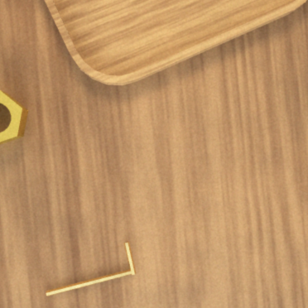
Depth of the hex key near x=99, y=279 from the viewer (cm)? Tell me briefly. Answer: The hex key near x=99, y=279 sits 30.8 cm from the camera.
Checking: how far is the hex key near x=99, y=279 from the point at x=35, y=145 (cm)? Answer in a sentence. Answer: The real-world distance between the hex key near x=99, y=279 and the point at x=35, y=145 is approximately 10.5 cm.
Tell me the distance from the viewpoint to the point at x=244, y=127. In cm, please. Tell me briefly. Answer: The point at x=244, y=127 is at a depth of 31.4 cm.
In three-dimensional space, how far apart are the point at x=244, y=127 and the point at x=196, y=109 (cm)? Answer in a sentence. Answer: distance from the point at x=244, y=127 to the point at x=196, y=109 is roughly 3.9 cm
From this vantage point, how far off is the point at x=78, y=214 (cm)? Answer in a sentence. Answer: The range from the camera to the point at x=78, y=214 is 30.9 cm.
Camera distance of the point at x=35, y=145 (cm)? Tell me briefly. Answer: The depth of the point at x=35, y=145 is 30.7 cm.
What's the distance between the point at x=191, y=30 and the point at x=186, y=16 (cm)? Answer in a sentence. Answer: From the point at x=191, y=30 to the point at x=186, y=16 it is 1.0 cm.
